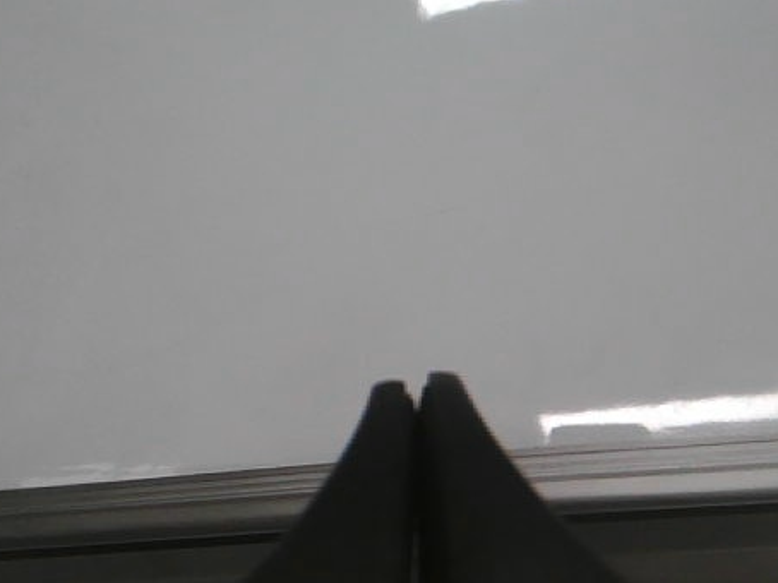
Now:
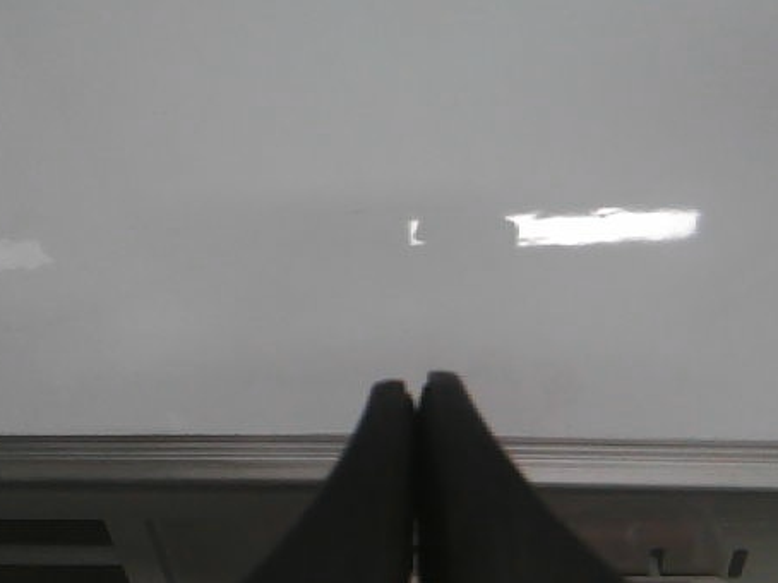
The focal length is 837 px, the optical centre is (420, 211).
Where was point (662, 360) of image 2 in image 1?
out of view
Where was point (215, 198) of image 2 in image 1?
[304, 211]
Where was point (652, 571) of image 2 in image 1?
out of view
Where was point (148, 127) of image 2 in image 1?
[240, 153]
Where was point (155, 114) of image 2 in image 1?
[246, 139]
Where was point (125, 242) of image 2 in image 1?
[220, 265]
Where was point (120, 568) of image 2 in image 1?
out of view
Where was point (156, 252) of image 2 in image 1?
[249, 272]
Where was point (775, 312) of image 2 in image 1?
out of view
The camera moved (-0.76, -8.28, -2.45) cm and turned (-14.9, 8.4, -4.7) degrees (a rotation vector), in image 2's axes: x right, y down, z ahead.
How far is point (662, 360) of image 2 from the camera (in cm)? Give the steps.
In image 1: out of view, so can't triangulate
Depth by eye ≈ 32.0 cm
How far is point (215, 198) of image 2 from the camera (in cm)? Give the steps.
In image 1: (304, 211)
Lens distortion: small
Corrected for the turn = (304, 211) rotated by (14.9, -8.4, 4.7) degrees = (178, -31)
Parallax in y = -31 - 198 = -229 px
Pixels from centre = -31 - 211 = -242 px
Depth = (focal length · move down - pixels from centre · move ahead) / parallax = (837 · (-8.28) - (-242) · (-2.45)) / (-229) = (-6930.36 - 592.9) / (-229) = -7523.26 / (-229) = 32.9 cm
